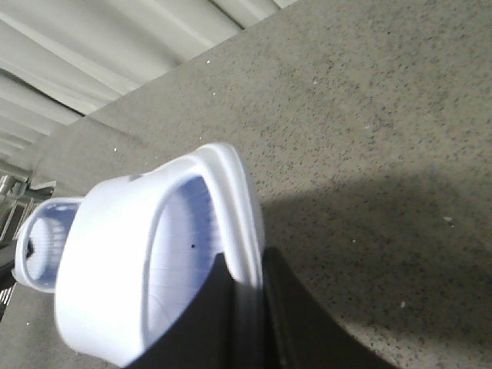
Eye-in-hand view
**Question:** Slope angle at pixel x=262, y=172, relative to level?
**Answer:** about 0 deg

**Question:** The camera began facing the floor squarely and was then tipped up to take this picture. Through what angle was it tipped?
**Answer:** about 52 deg

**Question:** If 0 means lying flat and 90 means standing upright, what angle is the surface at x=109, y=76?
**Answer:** about 85 deg

